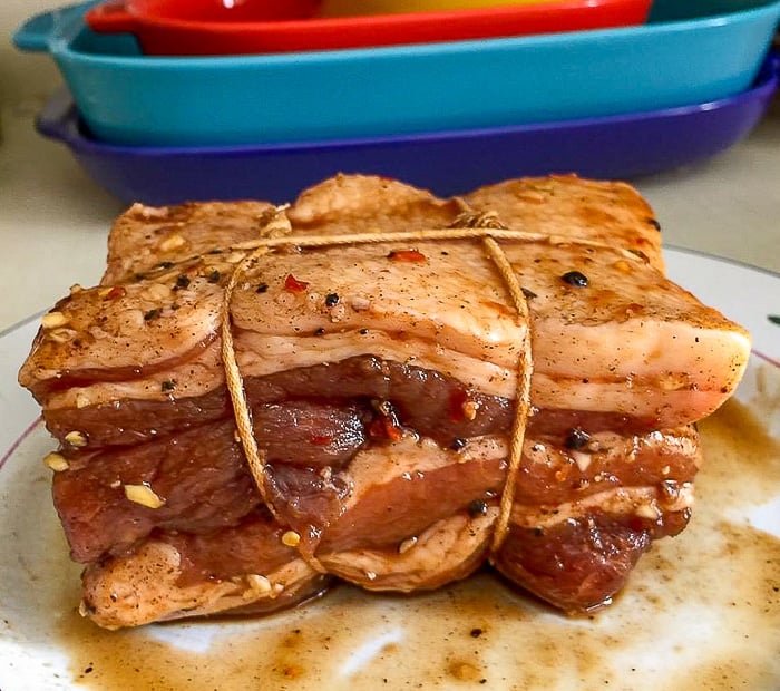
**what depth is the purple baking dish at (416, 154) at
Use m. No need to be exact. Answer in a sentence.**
Seen from the camera, the purple baking dish at (416, 154) lies at a depth of 0.57 metres.

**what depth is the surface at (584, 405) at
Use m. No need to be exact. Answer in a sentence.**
Seen from the camera, the surface at (584, 405) lies at a depth of 0.37 metres.

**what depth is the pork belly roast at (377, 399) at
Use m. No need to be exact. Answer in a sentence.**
Seen from the camera, the pork belly roast at (377, 399) lies at a depth of 0.37 metres.

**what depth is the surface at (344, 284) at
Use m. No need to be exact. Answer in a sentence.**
Seen from the camera, the surface at (344, 284) lies at a depth of 0.36 metres.

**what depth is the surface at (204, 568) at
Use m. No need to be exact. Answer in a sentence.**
Seen from the camera, the surface at (204, 568) lies at a depth of 0.38 metres.

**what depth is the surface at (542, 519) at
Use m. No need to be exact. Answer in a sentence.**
Seen from the camera, the surface at (542, 519) lies at a depth of 0.38 metres.

